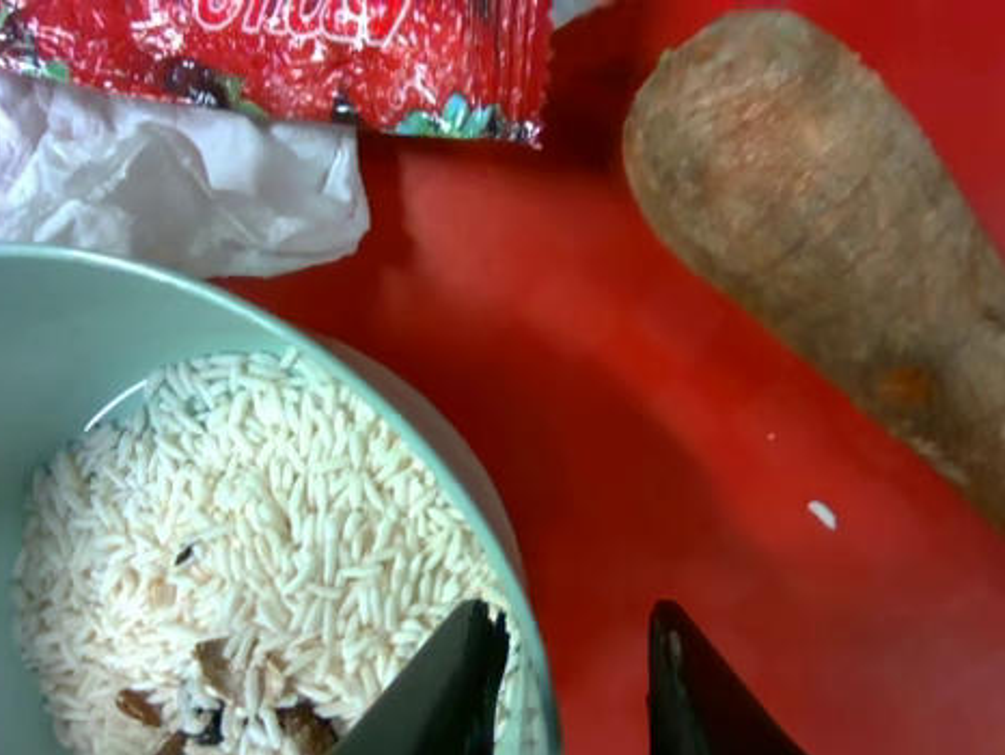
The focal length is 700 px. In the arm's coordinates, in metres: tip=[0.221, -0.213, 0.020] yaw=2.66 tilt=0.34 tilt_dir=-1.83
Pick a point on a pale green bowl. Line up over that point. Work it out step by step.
Pale green bowl: pixel (29, 326)
Spot straight below the gripper: (582, 564)
Gap right in the image ≈ -0.075 m
Gap up in the image ≈ 0.042 m
Image right, in the arm's axes = (cos(yaw), sin(yaw)) = (cos(2.66), sin(2.66)) = (-0.886, 0.463)
Image up, in the arm's axes = (-sin(yaw), cos(yaw)) = (-0.463, -0.886)
Move = gap right × image right + gap up × image up = -0.075 × (-0.886, 0.463) + 0.042 × (-0.463, -0.886) = (0.047, -0.072) m
Goal = tip + move = (0.221, -0.213) + (0.047, -0.072) = (0.268, -0.285) m
Length of the move = √(0.047² + (-0.072)²) = 0.086 m
Already lined up (within 0.02 m)? 0.086 ≥ 0.02, so no
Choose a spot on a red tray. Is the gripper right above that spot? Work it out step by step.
Red tray: pixel (663, 438)
Spot straight below the gripper: (582, 564)
Gap right in the image ≈ 0.014 m
Gap up in the image ≈ 0.023 m
Image right, in the arm's axes = (cos(yaw), sin(yaw)) = (cos(2.66), sin(2.66)) = (-0.886, 0.463)
Image up, in the arm's axes = (-sin(yaw), cos(yaw)) = (-0.463, -0.886)
Move = gap right × image right + gap up × image up = 0.014 × (-0.886, 0.463) + 0.023 × (-0.463, -0.886) = (-0.023, -0.014) m
Goal = tip + move = (0.221, -0.213) + (-0.023, -0.014) = (0.198, -0.227) m
Length of the move = √((-0.023)² + (-0.014)²) = 0.027 m
Lined up (within 0.02 m)? 0.027 ≥ 0.02, so no
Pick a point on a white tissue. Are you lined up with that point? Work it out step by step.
White tissue: pixel (197, 190)
Spot straight below the gripper: (582, 564)
Gap right in the image ≈ -0.055 m
Gap up in the image ≈ 0.062 m
Image right, in the arm's axes = (cos(yaw), sin(yaw)) = (cos(2.66), sin(2.66)) = (-0.886, 0.463)
Image up, in the arm's axes = (-sin(yaw), cos(yaw)) = (-0.463, -0.886)
Move = gap right × image right + gap up × image up = -0.055 × (-0.886, 0.463) + 0.062 × (-0.463, -0.886) = (0.020, -0.080) m
Goal = tip + move = (0.221, -0.213) + (0.020, -0.080) = (0.241, -0.293) m
Length of the move = √(0.020² + (-0.080)²) = 0.082 m
Lined up (within 0.02 m)? 0.082 ≥ 0.02, so no
